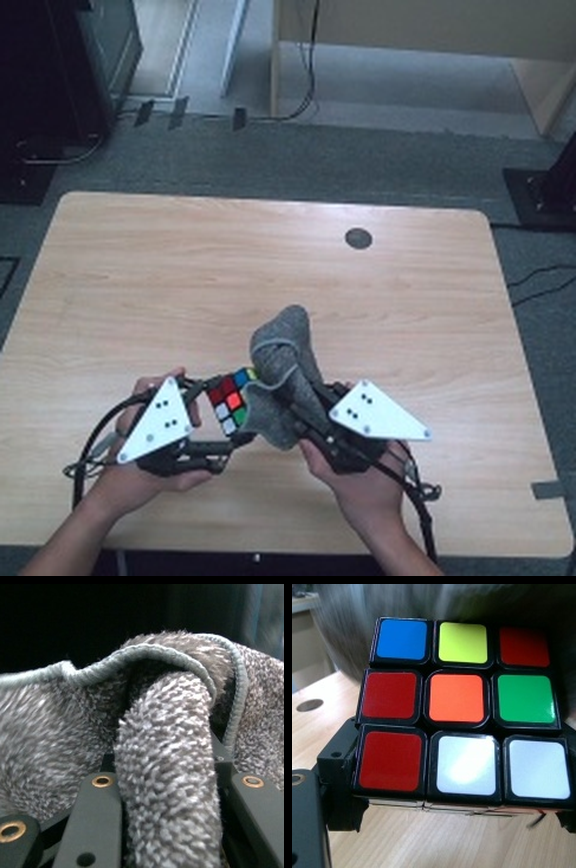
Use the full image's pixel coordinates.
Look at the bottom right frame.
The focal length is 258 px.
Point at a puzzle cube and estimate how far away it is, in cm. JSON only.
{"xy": [463, 711], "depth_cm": 8.2}
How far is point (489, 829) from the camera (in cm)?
22.5
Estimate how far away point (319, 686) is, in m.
0.56
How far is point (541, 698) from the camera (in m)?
0.08
